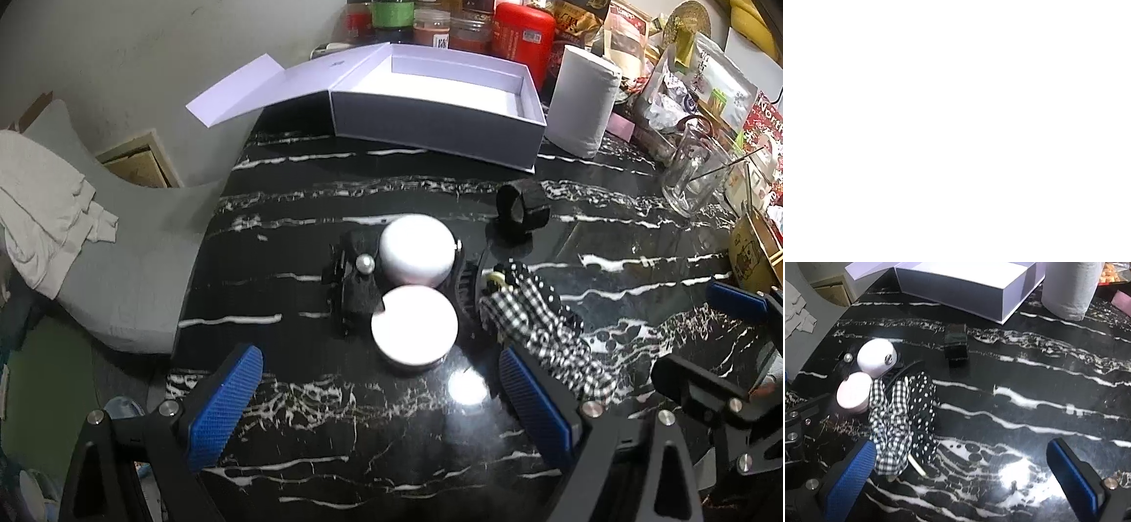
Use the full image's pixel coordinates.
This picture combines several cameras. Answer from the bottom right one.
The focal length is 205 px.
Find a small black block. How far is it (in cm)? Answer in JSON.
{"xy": [955, 344], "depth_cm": 23.4}
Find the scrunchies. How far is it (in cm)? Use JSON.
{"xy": [904, 419], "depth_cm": 17.7}
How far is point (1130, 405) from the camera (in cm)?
19.8
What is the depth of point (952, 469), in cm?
18.3
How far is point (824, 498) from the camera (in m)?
0.053
